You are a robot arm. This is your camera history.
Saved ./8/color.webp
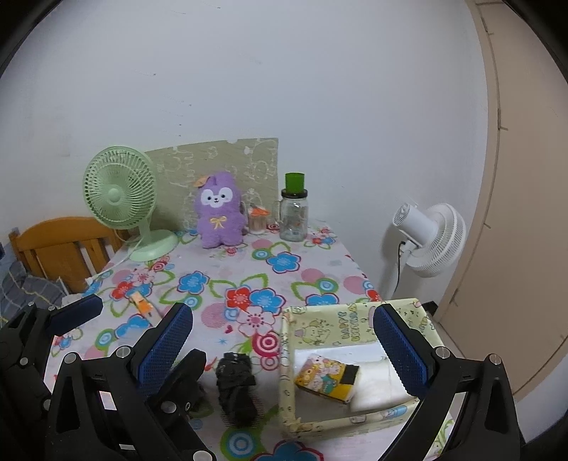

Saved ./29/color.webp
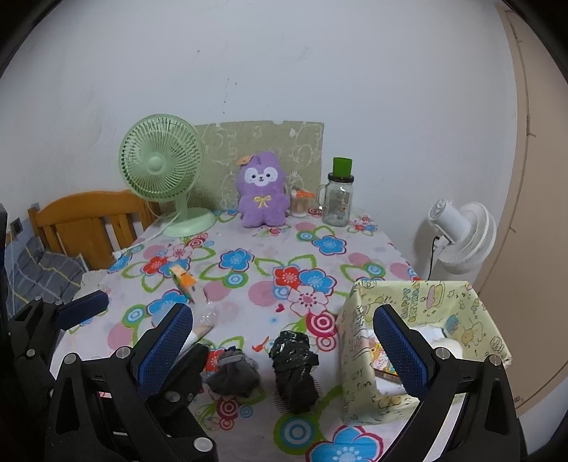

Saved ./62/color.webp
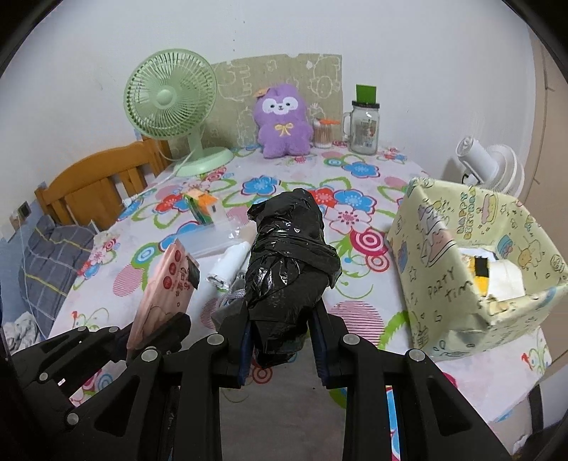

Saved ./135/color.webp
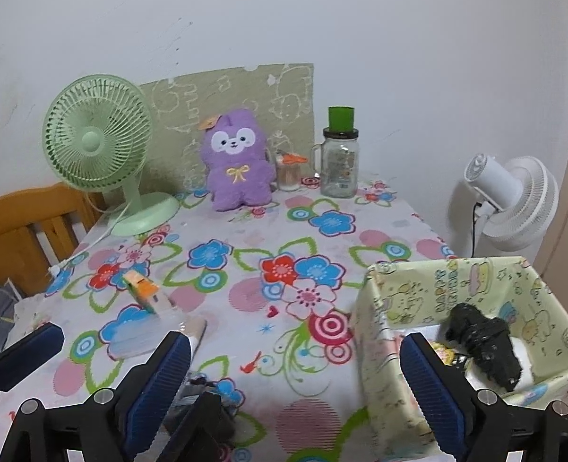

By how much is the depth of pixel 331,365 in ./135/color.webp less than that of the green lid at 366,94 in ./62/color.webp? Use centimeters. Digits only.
13.7
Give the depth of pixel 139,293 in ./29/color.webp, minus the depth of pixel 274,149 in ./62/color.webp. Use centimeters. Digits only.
-14.8
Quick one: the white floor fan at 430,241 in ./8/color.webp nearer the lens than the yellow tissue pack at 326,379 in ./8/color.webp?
No
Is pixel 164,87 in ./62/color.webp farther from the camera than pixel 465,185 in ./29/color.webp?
No
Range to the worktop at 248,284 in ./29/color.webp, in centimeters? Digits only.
39.5
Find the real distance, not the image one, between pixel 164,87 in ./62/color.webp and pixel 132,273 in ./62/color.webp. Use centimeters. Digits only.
36.2
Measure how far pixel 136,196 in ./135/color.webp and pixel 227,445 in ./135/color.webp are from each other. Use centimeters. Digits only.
51.9
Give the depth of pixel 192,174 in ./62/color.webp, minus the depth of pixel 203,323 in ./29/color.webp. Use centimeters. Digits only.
20.4
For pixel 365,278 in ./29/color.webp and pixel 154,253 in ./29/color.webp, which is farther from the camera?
pixel 154,253 in ./29/color.webp
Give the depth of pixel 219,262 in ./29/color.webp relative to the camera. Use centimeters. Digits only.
45.4
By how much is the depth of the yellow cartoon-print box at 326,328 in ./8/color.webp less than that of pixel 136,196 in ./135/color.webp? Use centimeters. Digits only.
28.8
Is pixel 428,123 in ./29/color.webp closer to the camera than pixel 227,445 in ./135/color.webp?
No
